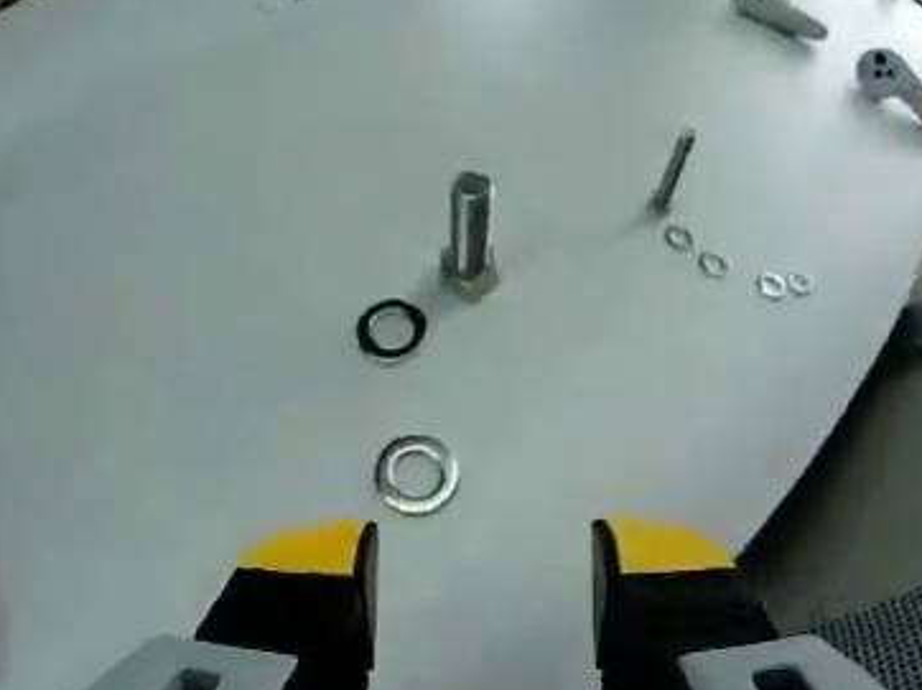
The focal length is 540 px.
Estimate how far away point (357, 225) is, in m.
0.308
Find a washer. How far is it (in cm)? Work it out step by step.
Pixel: (408, 446)
Endpoints: (375, 476), (459, 476)
Size in pixels = 459 − 375 = 84 px
True size ≈ 3.7 cm
Distance from the camera = focal length × true size / size in pixels = 540 × 3.7 / 84 = 23.8 cm
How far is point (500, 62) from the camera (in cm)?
41.8
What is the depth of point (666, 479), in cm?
22.7
